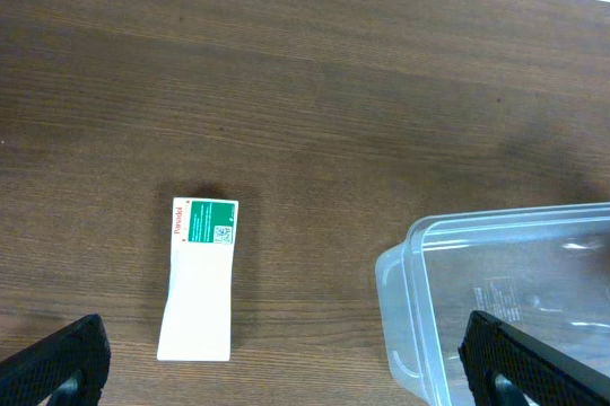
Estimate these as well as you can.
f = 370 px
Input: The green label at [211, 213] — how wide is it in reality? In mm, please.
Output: 34 millimeters.
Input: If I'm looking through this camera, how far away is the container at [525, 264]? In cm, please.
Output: 34.3 centimeters.
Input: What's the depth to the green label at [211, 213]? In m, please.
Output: 0.287 meters.
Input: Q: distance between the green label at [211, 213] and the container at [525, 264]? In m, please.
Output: 0.293 meters.
